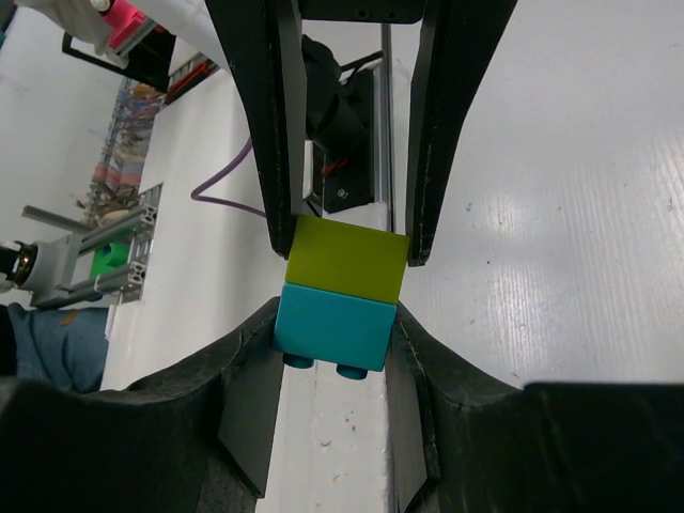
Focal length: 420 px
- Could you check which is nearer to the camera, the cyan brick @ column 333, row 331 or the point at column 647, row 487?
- The point at column 647, row 487.
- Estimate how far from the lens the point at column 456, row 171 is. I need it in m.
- 0.436 metres.
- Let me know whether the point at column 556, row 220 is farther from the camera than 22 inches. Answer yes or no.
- No.
